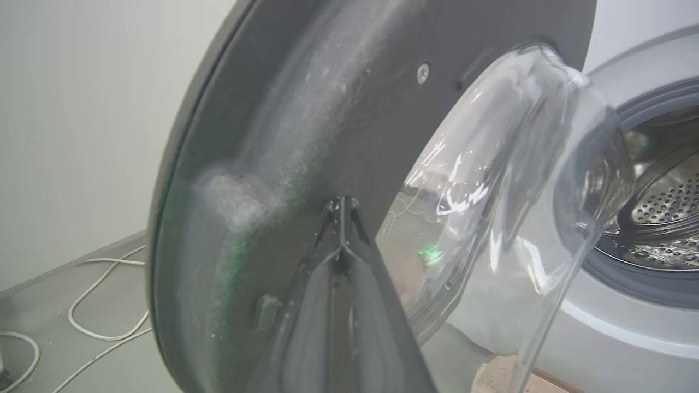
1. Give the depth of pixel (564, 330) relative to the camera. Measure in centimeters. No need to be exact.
48 centimeters.
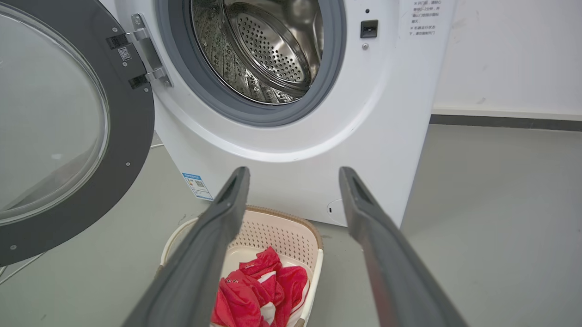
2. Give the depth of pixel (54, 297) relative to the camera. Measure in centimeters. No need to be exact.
59 centimeters.
